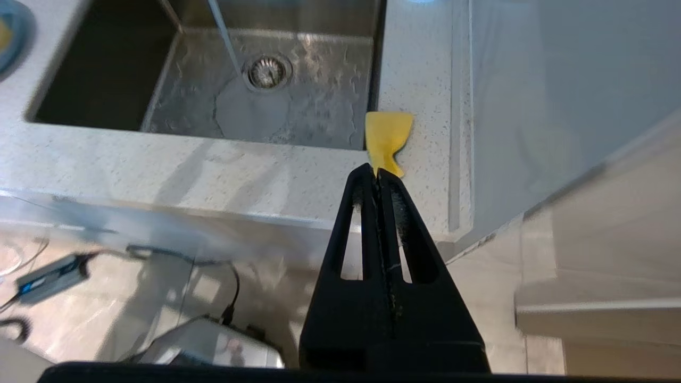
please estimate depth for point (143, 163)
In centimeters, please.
That's 45.9 centimeters.
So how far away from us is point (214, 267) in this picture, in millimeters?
Its depth is about 1223 millimeters.
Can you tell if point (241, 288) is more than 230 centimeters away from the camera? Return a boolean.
False
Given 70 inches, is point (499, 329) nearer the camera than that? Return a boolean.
True
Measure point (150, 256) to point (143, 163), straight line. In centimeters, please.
Roughly 94.4 centimeters.
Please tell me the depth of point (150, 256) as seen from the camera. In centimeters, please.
I'd estimate 125.0 centimeters.
